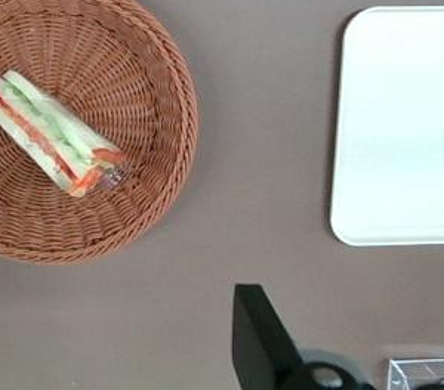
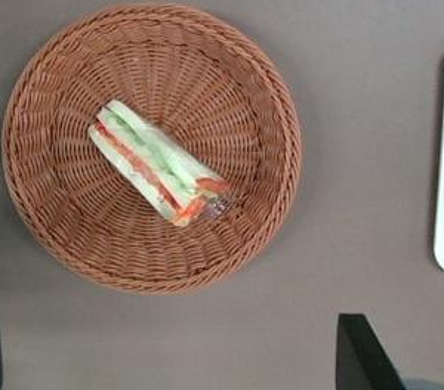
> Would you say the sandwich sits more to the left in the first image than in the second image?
Yes.
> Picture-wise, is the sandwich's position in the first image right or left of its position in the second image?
Left.
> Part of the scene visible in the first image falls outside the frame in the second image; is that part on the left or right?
Right.
